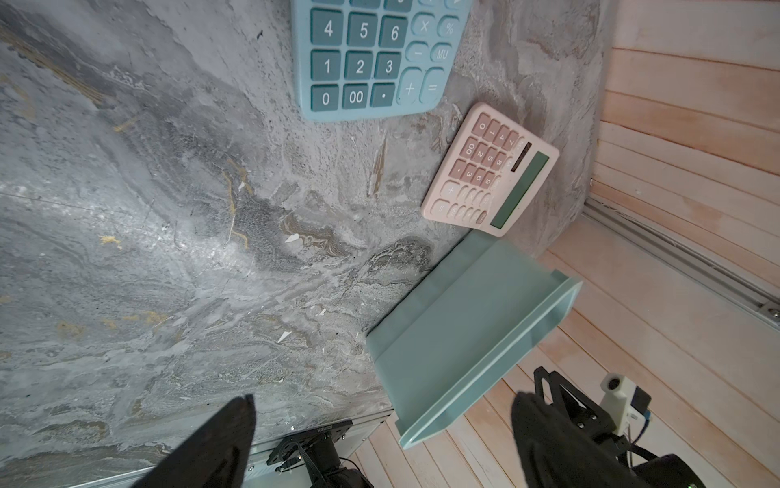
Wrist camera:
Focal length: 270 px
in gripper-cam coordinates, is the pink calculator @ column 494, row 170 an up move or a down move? Up
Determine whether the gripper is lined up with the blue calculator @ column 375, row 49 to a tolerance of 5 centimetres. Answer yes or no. No
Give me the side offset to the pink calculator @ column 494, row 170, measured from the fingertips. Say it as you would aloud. Twelve centimetres right
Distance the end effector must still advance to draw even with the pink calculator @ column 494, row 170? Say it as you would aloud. Twenty-five centimetres
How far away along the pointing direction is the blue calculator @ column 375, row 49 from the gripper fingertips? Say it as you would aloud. Fourteen centimetres
